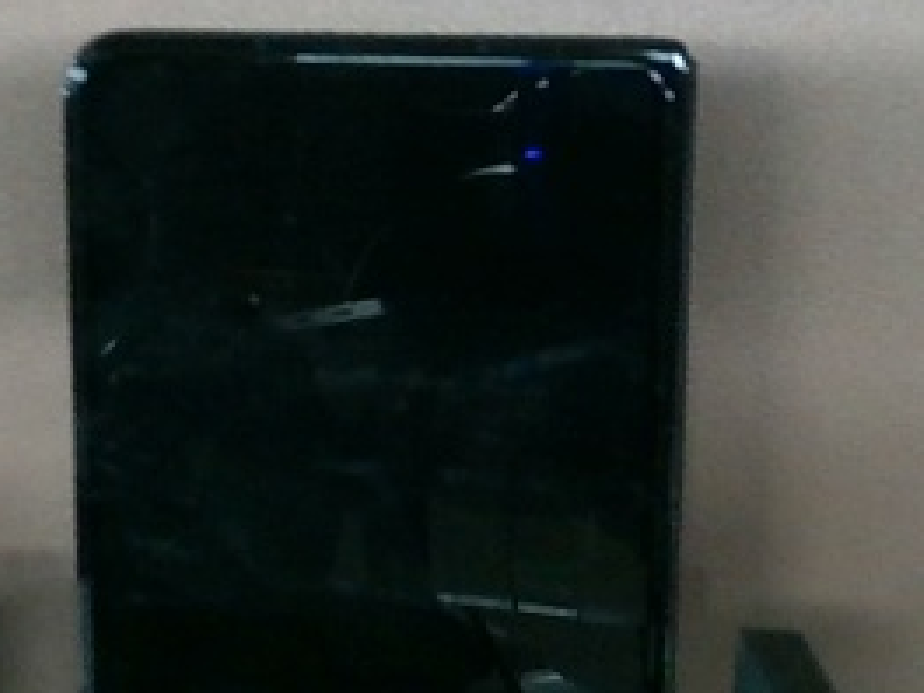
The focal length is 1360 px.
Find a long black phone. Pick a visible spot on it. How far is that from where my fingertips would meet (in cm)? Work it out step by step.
Where the fingertips would meet: pixel (335, 661), depth ≈ 16.4 cm
Long black phone: pixel (383, 264), depth ≈ 15.1 cm
Ahead = object depth - fingertip depth = 15.1 - 16.4 = -1.3 cm
Right of the fingertips ≈ 0.6 cm
Down from the fingertips ≈ -4.9 cm
Straight-line distance = sqrt(ahead^2 + right^2 + down^2) = sqrt((-1.3)^2 + 0.6^2 + (-4.9)^2) = 5.1 cm
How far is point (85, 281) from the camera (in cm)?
15.5
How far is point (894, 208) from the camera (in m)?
0.156
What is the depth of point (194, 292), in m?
0.154
